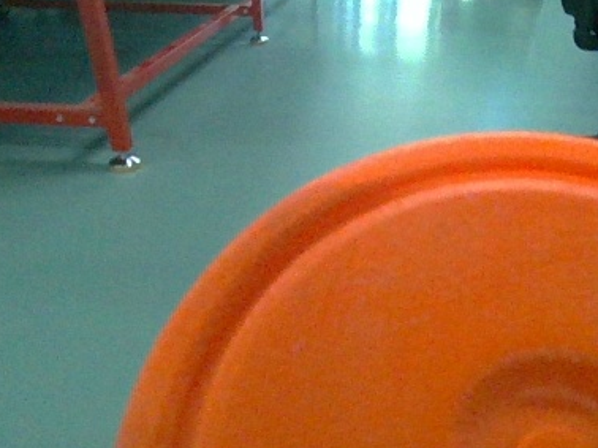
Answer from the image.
In terms of distance to the camera, which is greater: the surface at (548, 155) or the surface at (116, 173)? Reply in plain English.
Answer: Checking the surface at (548, 155) against the surface at (116, 173), the farther from the camera turns out to be the surface at (116, 173).
How far is the capacitor seen at (530, 398) away from the surface at (116, 173)? (in cm) Reply in plain English.
Answer: Measured point to point, the capacitor seen at (530, 398) and the surface at (116, 173) are 165.1 cm apart.
how far away is the capacitor seen at (530, 398) from the camera in this shot
(in cm) Reply in plain English.
Answer: The scene depth at the capacitor seen at (530, 398) is 6.8 cm.
Not the pixel distance, the real one: how far is the surface at (450, 192) from the surface at (408, 178)? (in cm) Reply in plain English.
Answer: The surface at (408, 178) lies at a distance from the surface at (450, 192) of about 0.6 cm.
For this image, determine the depth of the surface at (450, 192). (in cm) Reply in plain English.
Answer: Relative to the camera, the surface at (450, 192) sits at a depth of 7.4 cm.
Report the depth value at the surface at (408, 178). (in cm) Reply in plain English.
Answer: Judging by eye, the surface at (408, 178) is 7.7 cm from the camera.
From this vantage point, how far off is the surface at (309, 360)? (in cm) Reply in plain English.
Answer: From where the picture was taken, the surface at (309, 360) is about 7.2 cm away.
